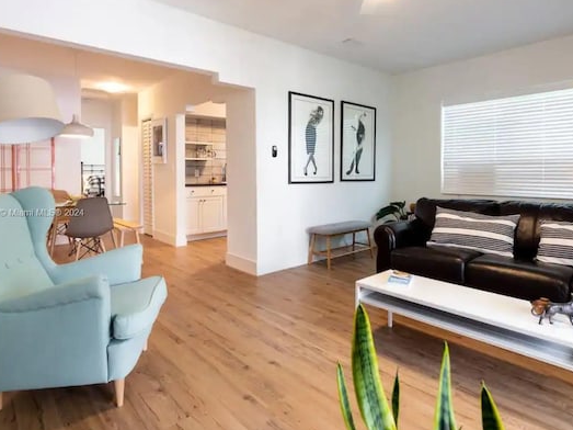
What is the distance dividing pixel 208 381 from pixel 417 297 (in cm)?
128

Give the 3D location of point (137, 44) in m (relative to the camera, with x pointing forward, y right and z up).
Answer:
(3.13, -1.20, 1.37)

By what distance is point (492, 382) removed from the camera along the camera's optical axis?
206 centimetres

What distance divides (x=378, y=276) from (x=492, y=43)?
312cm

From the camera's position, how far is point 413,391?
1.99 meters

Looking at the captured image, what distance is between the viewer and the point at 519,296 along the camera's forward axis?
2.53 m

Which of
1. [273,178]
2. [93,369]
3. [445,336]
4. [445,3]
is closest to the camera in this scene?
[93,369]

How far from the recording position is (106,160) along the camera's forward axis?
854 centimetres

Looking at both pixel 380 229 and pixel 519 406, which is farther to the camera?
pixel 380 229

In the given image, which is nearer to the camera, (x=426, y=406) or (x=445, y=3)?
(x=426, y=406)

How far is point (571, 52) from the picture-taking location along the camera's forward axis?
3.81 metres

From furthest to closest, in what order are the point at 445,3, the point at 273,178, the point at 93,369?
the point at 273,178 → the point at 445,3 → the point at 93,369

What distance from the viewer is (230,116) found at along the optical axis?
443 cm

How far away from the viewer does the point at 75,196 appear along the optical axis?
5.30m

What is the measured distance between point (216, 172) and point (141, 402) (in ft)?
17.7

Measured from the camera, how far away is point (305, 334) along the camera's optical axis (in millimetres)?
2700

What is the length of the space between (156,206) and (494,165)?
5.07 m

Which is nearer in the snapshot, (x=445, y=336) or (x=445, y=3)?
(x=445, y=336)

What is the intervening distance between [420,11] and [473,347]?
2772 millimetres

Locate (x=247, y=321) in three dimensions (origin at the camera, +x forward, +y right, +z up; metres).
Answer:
(2.93, -0.30, -0.81)

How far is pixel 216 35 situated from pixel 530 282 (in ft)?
11.0

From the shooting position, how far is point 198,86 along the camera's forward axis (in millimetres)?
5162

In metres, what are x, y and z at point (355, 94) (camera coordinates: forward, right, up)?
(5.07, 0.92, 1.60)
